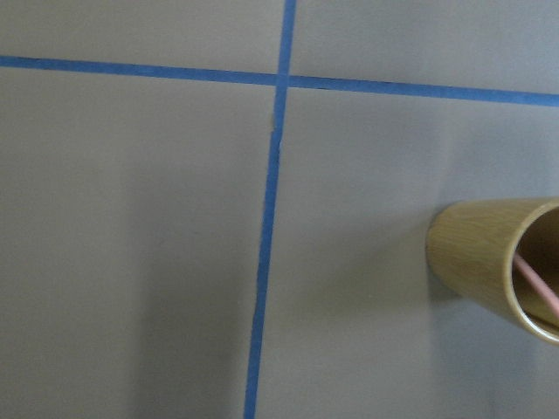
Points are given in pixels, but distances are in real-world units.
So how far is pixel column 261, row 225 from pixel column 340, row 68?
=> Somewhere around 15.2 cm.
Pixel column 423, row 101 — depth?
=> It's roughly 34.7 cm from the lens.
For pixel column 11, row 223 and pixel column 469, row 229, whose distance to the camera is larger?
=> I'd go with pixel column 11, row 223.
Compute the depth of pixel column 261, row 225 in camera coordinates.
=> I'd say 35.3 cm.
